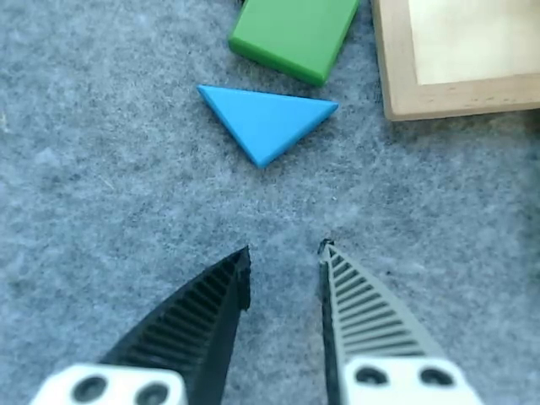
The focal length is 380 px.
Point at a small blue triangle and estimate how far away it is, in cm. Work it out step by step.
Location: (266, 118)
Opposite edges: (259, 166), (268, 92)
Apparent size = sqrt((268 - 259)^2 + (166 - 92)^2) = 75 px
Actual size ≈ 2.4 cm
Distance = focal length * actual size / apparent size = 380 * 2.4 / 75 = 12.2 cm
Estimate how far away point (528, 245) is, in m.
0.127
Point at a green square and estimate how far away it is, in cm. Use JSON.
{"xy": [295, 34], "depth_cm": 12.2}
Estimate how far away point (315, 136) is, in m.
0.130
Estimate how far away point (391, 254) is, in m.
0.127
